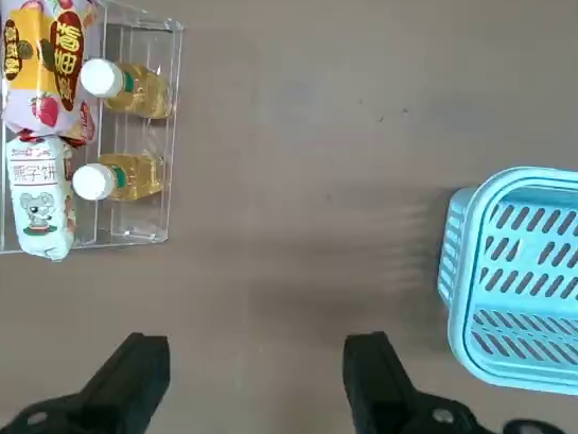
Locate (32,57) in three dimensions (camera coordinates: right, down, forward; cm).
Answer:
(-26.7, -16.6, 41.9)

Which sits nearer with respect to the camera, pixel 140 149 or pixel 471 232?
pixel 471 232

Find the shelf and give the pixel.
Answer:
(145, 235)

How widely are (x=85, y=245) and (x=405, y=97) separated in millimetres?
487

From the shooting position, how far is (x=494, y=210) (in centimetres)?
59.2

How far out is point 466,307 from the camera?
433 mm

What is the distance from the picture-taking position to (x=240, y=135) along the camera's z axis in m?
0.594

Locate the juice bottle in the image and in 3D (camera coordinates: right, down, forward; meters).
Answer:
[123,178], at (-0.200, -0.046, 0.493)

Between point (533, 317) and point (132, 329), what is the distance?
1.981 ft

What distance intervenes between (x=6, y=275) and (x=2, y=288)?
23 millimetres

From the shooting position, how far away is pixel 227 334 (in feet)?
2.101

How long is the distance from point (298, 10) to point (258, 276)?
1.270ft

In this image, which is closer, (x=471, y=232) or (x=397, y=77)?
(x=471, y=232)

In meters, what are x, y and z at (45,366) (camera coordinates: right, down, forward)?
(-0.399, 0.245, 0.664)

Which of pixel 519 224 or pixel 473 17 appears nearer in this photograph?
pixel 473 17

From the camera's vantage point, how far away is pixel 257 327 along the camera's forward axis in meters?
0.636

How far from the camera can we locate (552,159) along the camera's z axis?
0.577 meters

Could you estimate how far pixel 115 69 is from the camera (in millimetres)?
440

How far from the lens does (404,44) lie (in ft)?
1.852

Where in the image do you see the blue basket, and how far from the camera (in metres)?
(536,277), 0.603 metres
